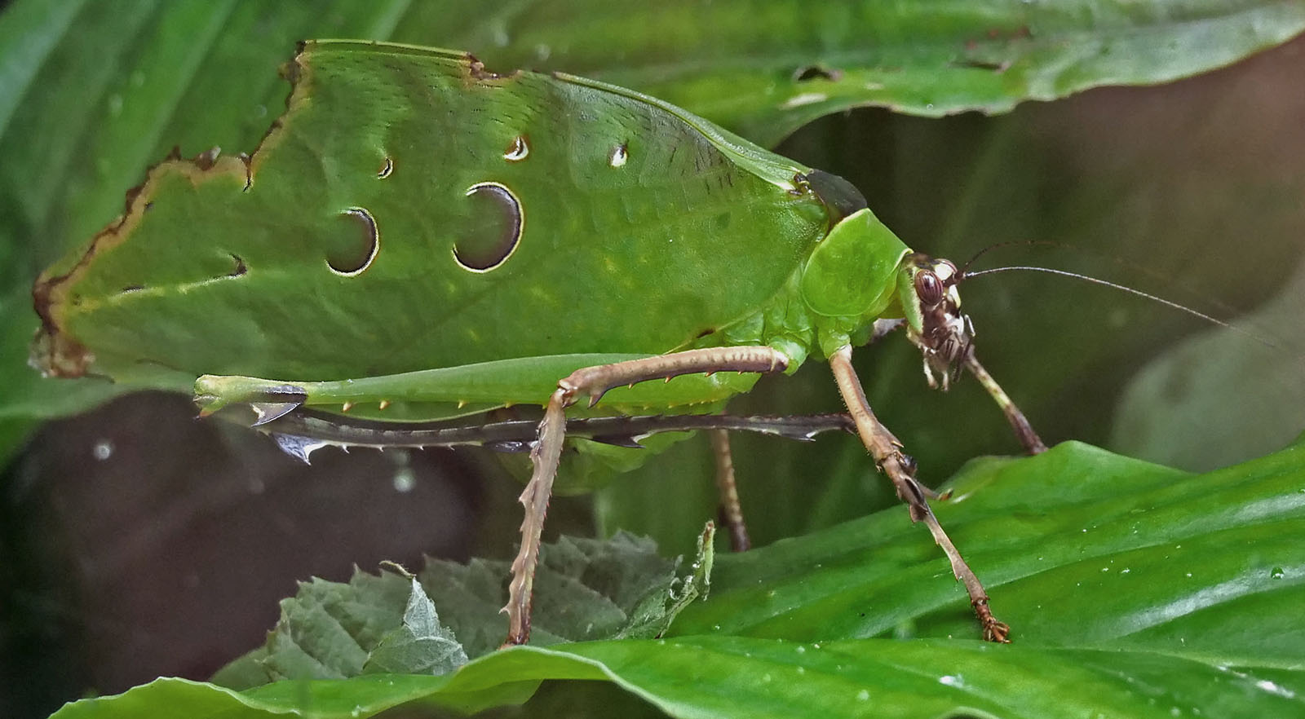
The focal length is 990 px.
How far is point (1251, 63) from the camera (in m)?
0.093
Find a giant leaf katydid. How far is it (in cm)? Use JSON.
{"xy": [496, 267], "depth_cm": 8.2}
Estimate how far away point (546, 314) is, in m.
0.083
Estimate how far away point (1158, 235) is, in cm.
9.7
